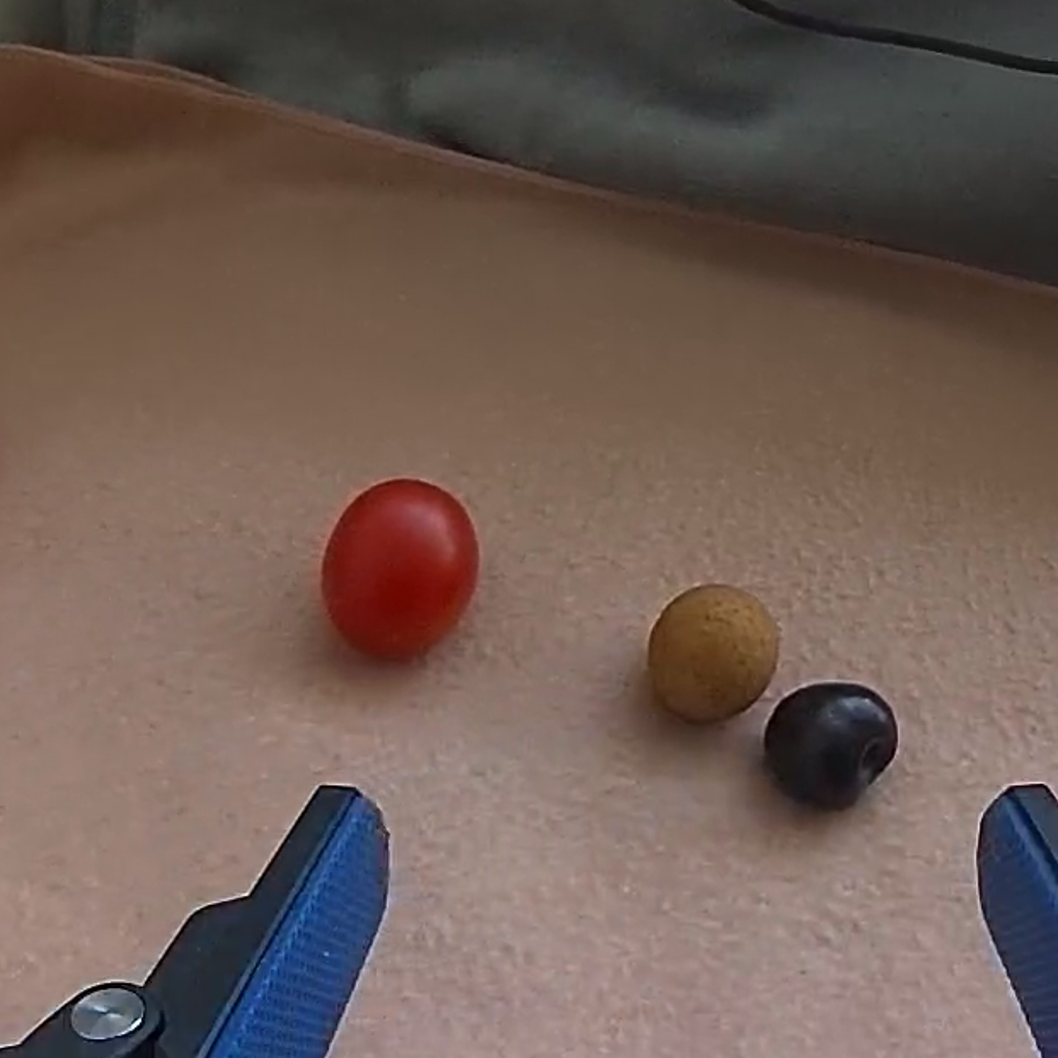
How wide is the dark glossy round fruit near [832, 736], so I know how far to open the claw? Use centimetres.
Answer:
Approximately 2.3 centimetres.
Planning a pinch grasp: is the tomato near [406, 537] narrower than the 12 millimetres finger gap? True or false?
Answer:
false
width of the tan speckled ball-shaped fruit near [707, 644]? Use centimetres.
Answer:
Best guess: 2.4 centimetres.
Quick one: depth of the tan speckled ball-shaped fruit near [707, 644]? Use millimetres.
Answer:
It's 194 millimetres away.
